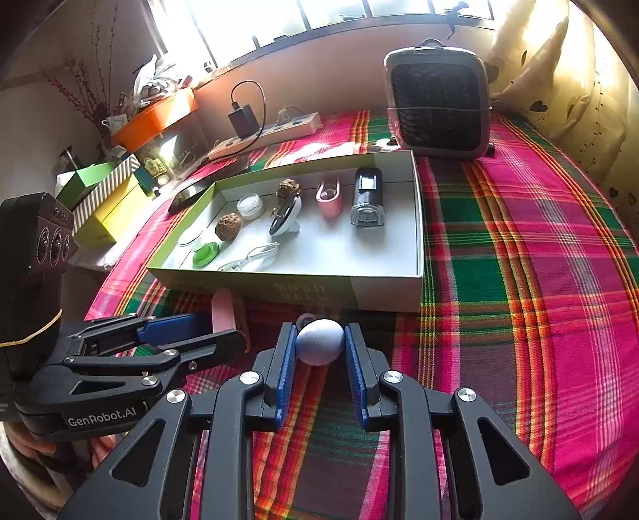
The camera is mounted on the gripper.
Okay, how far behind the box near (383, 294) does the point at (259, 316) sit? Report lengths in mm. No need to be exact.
Around 43 mm
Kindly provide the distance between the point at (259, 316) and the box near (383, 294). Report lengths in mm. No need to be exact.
Around 92 mm
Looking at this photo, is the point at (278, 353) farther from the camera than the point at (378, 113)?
No
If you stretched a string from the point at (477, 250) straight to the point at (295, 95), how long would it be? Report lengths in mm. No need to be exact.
Around 552 mm
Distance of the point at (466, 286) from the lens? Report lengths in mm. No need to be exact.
Around 139 mm
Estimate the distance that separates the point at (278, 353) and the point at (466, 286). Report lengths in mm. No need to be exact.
Around 123 mm
